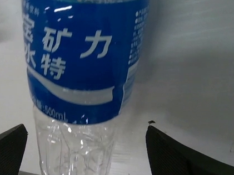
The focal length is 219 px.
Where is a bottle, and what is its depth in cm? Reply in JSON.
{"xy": [83, 63], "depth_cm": 9.6}
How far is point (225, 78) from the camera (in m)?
0.13
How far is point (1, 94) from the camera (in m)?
0.25
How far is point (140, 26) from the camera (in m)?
0.10
